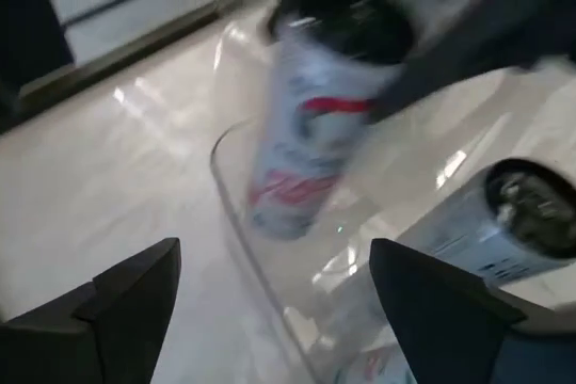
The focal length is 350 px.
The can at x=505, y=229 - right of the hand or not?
Yep
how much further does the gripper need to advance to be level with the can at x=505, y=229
Roughly 1.7 in
